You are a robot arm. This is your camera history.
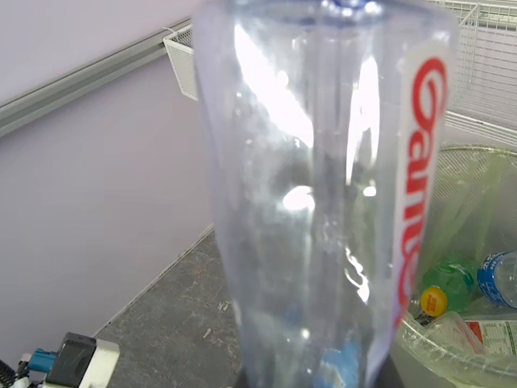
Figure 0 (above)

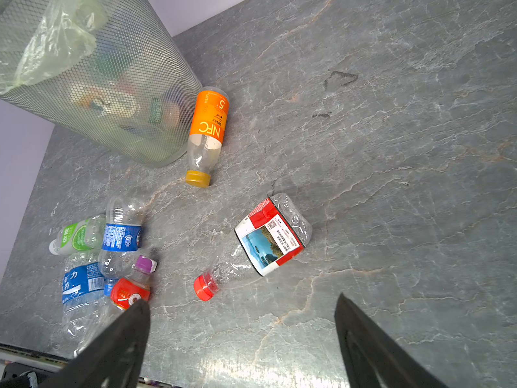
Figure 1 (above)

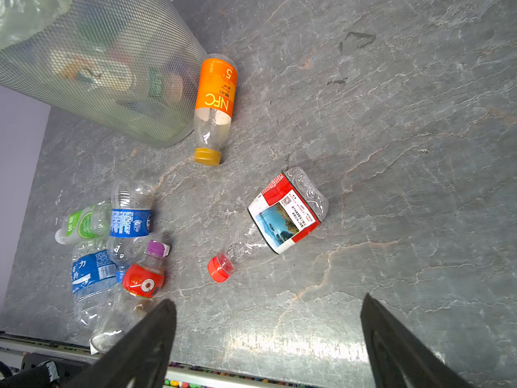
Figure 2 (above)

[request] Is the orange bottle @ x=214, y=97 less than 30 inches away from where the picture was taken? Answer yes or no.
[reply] Yes
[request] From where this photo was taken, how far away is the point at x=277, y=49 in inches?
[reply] 14.3
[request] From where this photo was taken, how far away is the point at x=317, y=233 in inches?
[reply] 10.9
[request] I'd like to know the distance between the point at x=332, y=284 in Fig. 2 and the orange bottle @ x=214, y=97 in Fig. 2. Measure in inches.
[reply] 11.5
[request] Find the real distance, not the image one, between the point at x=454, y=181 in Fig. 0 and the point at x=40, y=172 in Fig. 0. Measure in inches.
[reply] 23.5
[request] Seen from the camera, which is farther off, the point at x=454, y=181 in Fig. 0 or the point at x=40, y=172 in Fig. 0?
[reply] point at x=40, y=172 in Fig. 0
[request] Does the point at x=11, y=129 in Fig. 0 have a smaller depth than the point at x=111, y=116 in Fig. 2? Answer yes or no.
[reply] No
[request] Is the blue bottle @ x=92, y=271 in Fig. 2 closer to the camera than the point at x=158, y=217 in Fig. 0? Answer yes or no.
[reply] Yes
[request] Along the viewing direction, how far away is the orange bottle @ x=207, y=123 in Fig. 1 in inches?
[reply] 13.8
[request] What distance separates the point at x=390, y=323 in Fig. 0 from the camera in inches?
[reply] 2.7
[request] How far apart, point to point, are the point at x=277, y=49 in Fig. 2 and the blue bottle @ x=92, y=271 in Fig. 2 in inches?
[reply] 18.0
